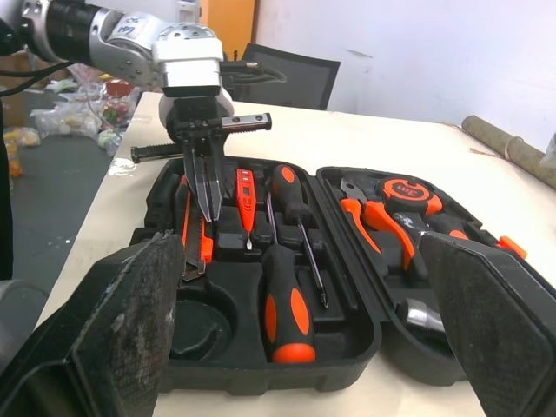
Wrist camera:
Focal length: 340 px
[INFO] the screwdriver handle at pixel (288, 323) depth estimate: 7.6 inches.
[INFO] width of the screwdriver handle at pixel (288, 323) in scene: 1.0 inches.
